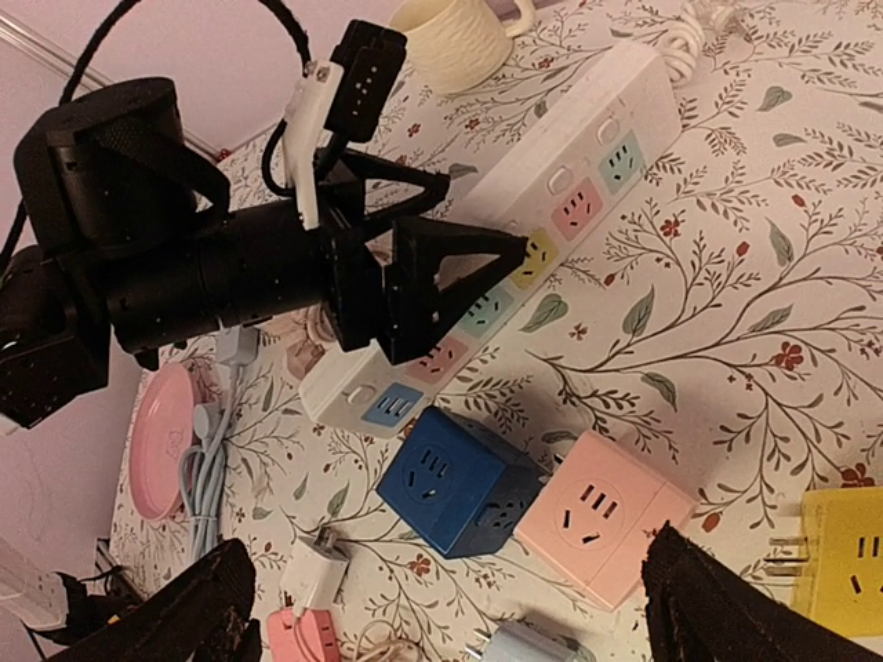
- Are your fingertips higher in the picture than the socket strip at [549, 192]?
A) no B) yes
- A)
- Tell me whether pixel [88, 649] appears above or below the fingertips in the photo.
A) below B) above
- A)
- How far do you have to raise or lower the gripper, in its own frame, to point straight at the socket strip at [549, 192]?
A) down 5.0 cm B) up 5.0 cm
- B)
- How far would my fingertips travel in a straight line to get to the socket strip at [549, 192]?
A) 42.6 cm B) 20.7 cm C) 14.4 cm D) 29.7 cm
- B)
